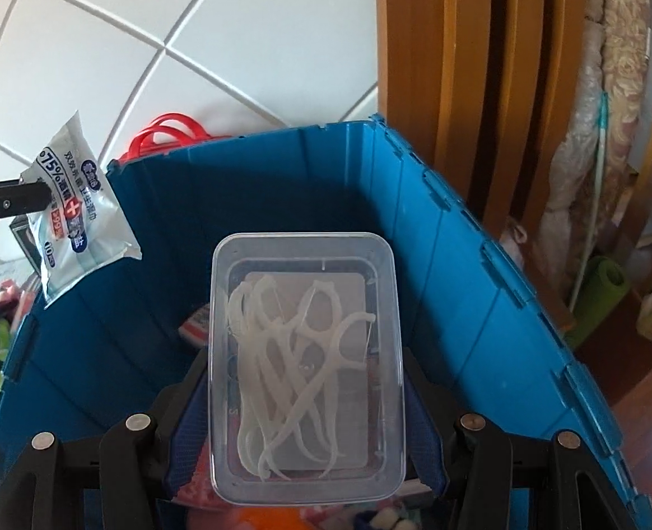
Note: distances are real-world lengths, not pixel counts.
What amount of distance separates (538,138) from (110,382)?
90.6 centimetres

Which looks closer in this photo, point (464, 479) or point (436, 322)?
point (464, 479)

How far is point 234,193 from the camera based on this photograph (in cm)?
45.3

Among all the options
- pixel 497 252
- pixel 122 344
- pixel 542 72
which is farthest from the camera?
pixel 542 72

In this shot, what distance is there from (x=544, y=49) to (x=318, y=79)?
51.4 centimetres

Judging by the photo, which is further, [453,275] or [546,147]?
[546,147]

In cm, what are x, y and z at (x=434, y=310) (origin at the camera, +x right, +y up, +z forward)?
(11.3, -4.7, 34.6)

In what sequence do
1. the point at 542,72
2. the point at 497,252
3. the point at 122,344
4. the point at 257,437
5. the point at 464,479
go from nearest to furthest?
the point at 464,479 < the point at 257,437 < the point at 497,252 < the point at 122,344 < the point at 542,72

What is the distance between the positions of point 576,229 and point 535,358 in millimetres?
928

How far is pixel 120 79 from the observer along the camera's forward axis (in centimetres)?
52.1

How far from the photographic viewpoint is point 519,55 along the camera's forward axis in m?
0.502

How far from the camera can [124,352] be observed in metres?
0.333

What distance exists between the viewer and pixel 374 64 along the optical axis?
618 millimetres

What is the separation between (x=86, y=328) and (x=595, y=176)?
3.668 ft

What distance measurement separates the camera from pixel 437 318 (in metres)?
0.341

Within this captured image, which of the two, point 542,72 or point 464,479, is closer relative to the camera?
point 464,479

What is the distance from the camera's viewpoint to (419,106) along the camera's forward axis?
59.4 centimetres

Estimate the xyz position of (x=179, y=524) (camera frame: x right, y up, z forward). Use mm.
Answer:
(-155, -284, 274)

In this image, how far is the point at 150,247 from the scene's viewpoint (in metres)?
0.431

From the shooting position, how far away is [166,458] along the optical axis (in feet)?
0.219

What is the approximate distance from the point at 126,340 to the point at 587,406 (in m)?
0.431

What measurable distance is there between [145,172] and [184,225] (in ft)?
0.315

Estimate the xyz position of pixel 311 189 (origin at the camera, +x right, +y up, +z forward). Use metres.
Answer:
(-0.020, 0.106, 0.478)
